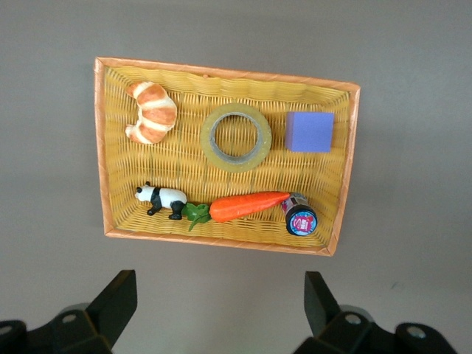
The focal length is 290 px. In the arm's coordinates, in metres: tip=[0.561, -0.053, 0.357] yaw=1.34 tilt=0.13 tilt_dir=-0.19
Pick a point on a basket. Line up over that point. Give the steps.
Basket: pixel (175, 164)
Going straight down, the gripper lands at: (231, 172)
Gap right in the picture: about -0.098 m
Gap up in the picture: about 0.017 m
Picture right, in the arm's axes = (cos(yaw), sin(yaw)) = (cos(1.34), sin(1.34)) = (0.229, 0.973)
Picture up, in the arm's axes = (-sin(yaw), cos(yaw)) = (-0.973, 0.229)
Move = gap right * picture right + gap up * picture up = -0.098 * (0.229, 0.973) + 0.017 * (-0.973, 0.229) = (-0.039, -0.091) m
New position = tip + move = (0.561, -0.053) + (-0.039, -0.091) = (0.522, -0.144) m
Distance to move = sqrt((-0.039)^2 + (-0.091)^2) = 0.099 m
Already lined up (within 0.02 m)? 0.099 >= 0.02, so no
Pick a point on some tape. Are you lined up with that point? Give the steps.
Tape: pixel (231, 164)
Going straight down, the gripper lands at: (231, 172)
Gap right in the picture: about 0.002 m
Gap up in the picture: about 0.023 m
Picture right, in the arm's axes = (cos(yaw), sin(yaw)) = (cos(1.34), sin(1.34)) = (0.229, 0.973)
Picture up, in the arm's axes = (-sin(yaw), cos(yaw)) = (-0.973, 0.229)
Move = gap right * picture right + gap up * picture up = 0.002 * (0.229, 0.973) + 0.023 * (-0.973, 0.229) = (-0.022, 0.007) m
New position = tip + move = (0.561, -0.053) + (-0.022, 0.007) = (0.539, -0.046) m
Distance to move = sqrt((-0.022)^2 + 0.007^2) = 0.023 m
Lined up (within 0.02 m)? 0.023 >= 0.02, so no
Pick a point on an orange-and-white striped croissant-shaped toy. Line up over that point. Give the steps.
Orange-and-white striped croissant-shaped toy: pixel (158, 110)
Going straight down, the gripper lands at: (231, 172)
Gap right in the picture: about -0.109 m
Gap up in the picture: about 0.110 m
Picture right, in the arm's axes = (cos(yaw), sin(yaw)) = (cos(1.34), sin(1.34)) = (0.229, 0.973)
Picture up, in the arm's axes = (-sin(yaw), cos(yaw)) = (-0.973, 0.229)
Move = gap right * picture right + gap up * picture up = -0.109 * (0.229, 0.973) + 0.110 * (-0.973, 0.229) = (-0.132, -0.081) m
New position = tip + move = (0.561, -0.053) + (-0.132, -0.081) = (0.429, -0.134) m
Distance to move = sqrt((-0.132)^2 + (-0.081)^2) = 0.155 m
Already lined up (within 0.02 m)? 0.155 >= 0.02, so no
